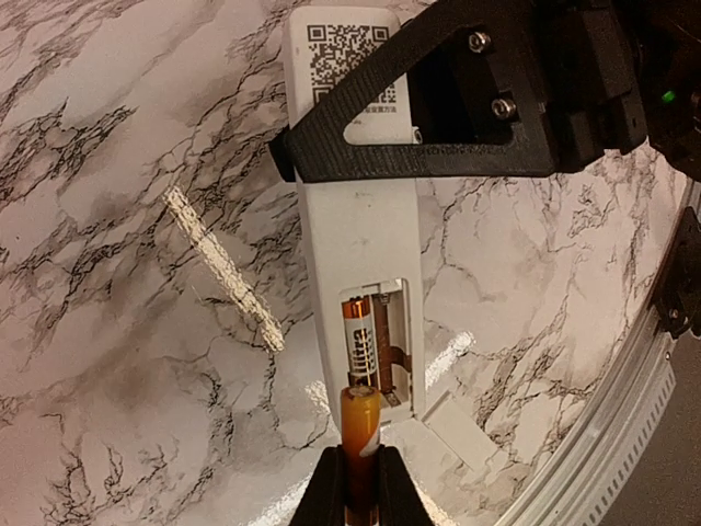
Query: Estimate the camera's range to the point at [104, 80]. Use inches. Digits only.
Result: 7.4
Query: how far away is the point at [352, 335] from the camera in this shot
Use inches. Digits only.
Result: 4.7
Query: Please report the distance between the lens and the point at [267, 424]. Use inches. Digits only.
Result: 7.5
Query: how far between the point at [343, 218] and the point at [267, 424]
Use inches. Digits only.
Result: 5.4
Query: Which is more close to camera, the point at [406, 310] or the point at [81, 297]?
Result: point at [406, 310]
